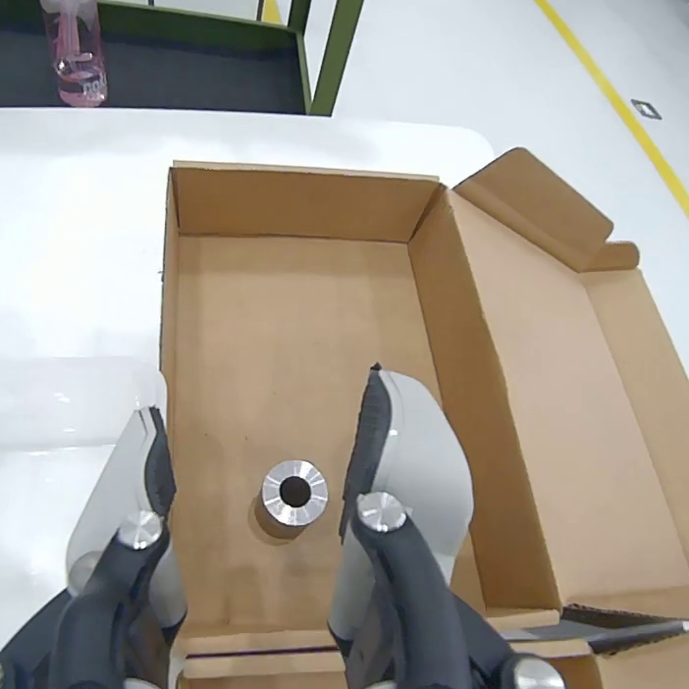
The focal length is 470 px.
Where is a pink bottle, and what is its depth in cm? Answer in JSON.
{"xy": [74, 19], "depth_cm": 61.2}
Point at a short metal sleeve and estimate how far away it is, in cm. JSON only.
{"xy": [293, 500], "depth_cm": 27.2}
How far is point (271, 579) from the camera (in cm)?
29.3
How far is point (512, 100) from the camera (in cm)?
165.7
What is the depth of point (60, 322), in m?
0.351
